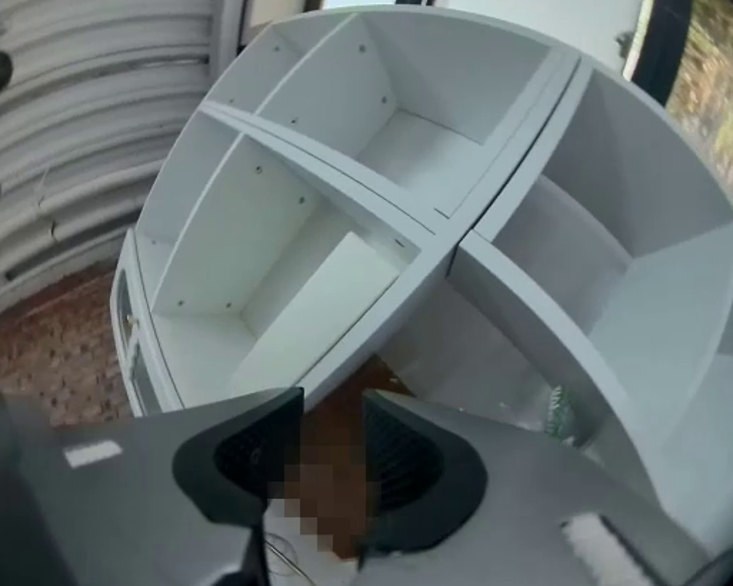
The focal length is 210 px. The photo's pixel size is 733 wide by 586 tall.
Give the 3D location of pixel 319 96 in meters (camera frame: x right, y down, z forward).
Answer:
(-0.064, -0.313, 0.263)

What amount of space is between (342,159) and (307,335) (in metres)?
0.165

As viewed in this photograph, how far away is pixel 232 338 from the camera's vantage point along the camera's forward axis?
429 mm

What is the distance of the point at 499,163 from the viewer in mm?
140

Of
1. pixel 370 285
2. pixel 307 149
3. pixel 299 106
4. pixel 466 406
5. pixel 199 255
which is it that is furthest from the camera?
pixel 466 406

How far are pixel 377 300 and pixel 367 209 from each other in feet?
0.247

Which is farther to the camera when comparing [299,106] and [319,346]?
[299,106]

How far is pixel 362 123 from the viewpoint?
0.367 metres

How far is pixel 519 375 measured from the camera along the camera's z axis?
60.8cm

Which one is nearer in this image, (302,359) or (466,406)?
(302,359)

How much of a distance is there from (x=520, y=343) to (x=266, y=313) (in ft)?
1.631

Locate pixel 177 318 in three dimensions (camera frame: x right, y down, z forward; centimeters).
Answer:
(-38.3, 5.6, 34.1)

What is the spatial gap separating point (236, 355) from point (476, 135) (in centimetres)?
66.0

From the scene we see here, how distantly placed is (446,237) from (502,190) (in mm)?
58

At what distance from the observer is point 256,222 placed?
35.8 cm

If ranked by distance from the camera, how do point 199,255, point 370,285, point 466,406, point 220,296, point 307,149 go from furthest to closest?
point 466,406
point 220,296
point 199,255
point 307,149
point 370,285

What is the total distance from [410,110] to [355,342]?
1.650 feet

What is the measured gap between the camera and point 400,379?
899 mm

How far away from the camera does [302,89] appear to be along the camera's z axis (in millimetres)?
235

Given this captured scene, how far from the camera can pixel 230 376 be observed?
35.2cm

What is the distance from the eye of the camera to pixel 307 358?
0.581 feet

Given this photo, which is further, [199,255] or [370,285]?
[199,255]

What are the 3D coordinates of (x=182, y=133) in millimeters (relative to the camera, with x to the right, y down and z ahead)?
(-421, -381, 320)
